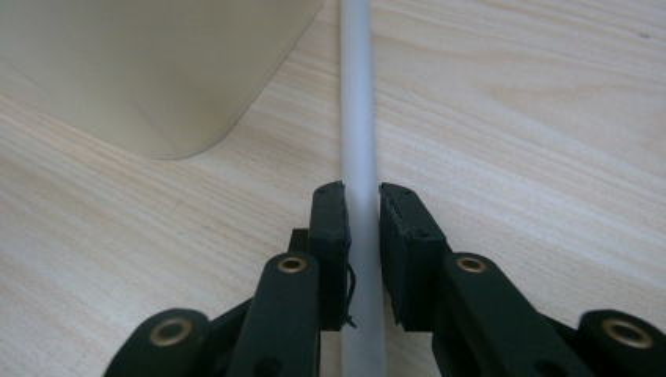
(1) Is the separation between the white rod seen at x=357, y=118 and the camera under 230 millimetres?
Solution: Yes.
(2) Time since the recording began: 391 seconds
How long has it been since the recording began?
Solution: It has been 391 seconds since the recording began.
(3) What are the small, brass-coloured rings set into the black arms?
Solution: They look like metal pivots or bushings at the joints of the gripper.
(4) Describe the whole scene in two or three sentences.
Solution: A black two-fingered gripper reaches in from the bottom of the view, with its jaws on either side of a long, pale rod. The rod lies on a light surface with a wood-grain pattern. A smooth beige object with a rounded corner is partly visible at the upper left.
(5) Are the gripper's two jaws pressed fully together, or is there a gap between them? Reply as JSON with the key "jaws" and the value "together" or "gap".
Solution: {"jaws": "gap"}
